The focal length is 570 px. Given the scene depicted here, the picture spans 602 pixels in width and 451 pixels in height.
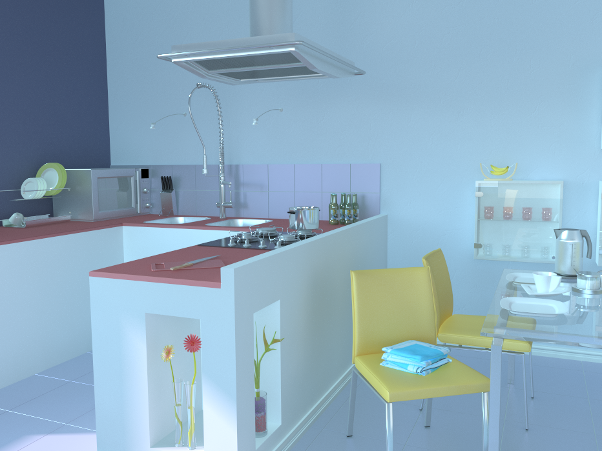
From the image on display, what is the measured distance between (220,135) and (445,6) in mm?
1635

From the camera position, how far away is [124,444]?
2.08m

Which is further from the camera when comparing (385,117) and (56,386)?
(385,117)

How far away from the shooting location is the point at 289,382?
2.28m

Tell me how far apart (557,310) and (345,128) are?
1969mm

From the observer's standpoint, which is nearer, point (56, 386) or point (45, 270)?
point (56, 386)

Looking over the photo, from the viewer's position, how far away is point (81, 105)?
413 centimetres

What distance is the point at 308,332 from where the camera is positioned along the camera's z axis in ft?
8.02

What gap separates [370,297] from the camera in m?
2.30

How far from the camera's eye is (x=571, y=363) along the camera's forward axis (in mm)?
3230

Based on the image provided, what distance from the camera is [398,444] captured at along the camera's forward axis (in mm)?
2319

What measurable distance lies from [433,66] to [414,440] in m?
2.15

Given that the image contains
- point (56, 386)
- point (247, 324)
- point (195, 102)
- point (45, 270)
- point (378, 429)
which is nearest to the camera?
point (247, 324)

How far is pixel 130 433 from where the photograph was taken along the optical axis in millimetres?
2066

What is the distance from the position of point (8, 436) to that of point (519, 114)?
3033 mm

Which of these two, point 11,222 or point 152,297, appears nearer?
point 152,297

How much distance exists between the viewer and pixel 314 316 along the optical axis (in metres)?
2.50

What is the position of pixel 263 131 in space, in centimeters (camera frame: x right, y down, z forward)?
(-26, -64, 391)

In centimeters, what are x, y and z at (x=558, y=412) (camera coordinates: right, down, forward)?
(116, 85, 261)

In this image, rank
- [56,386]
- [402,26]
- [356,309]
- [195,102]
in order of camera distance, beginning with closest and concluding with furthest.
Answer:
[356,309], [56,386], [402,26], [195,102]

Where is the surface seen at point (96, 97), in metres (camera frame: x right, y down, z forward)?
(-1.54, -0.97, 4.27)

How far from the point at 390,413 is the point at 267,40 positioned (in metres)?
1.50

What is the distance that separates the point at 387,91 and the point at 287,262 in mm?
1754
